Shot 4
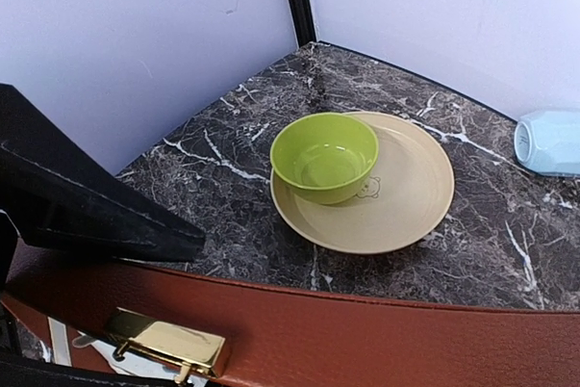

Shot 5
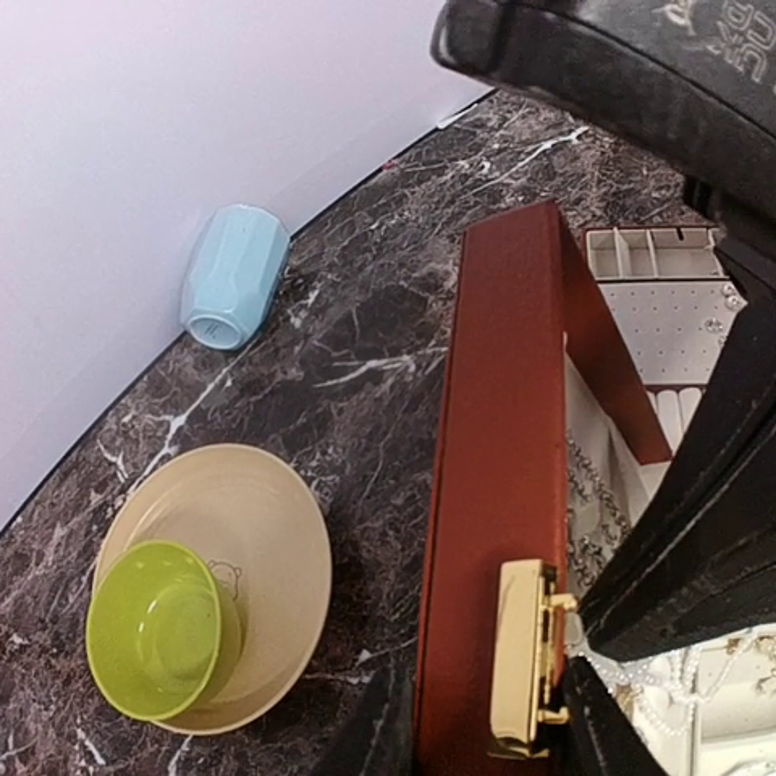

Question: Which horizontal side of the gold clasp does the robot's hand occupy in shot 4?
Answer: Right.

